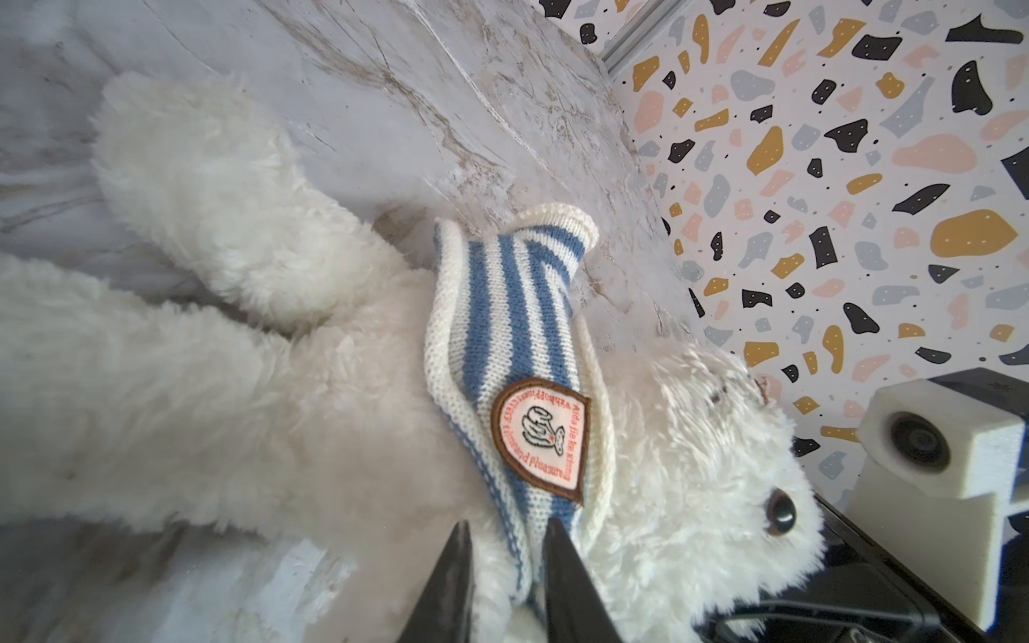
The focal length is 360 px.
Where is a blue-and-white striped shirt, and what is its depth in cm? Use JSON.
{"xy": [500, 311], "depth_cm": 13.7}
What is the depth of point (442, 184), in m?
0.278
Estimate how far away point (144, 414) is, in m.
0.106
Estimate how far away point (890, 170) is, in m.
0.481
